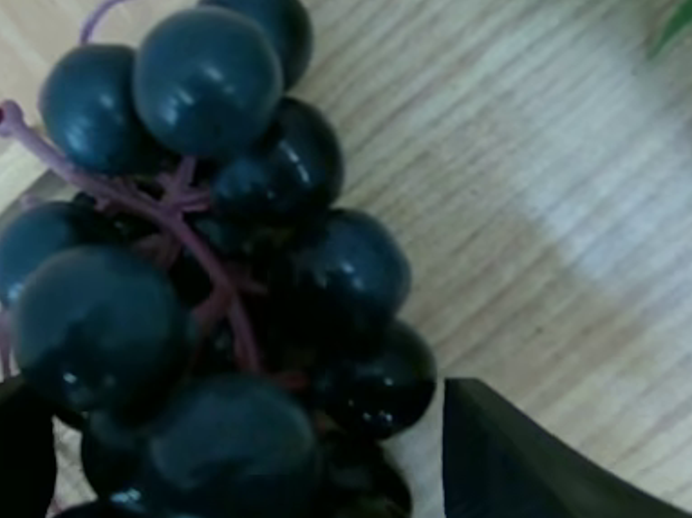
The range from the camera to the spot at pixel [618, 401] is 0.142 metres.
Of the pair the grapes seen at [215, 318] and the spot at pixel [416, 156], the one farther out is the spot at pixel [416, 156].
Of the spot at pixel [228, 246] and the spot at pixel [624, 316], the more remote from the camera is the spot at pixel [624, 316].
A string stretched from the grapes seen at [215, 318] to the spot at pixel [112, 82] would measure 0.038 metres.
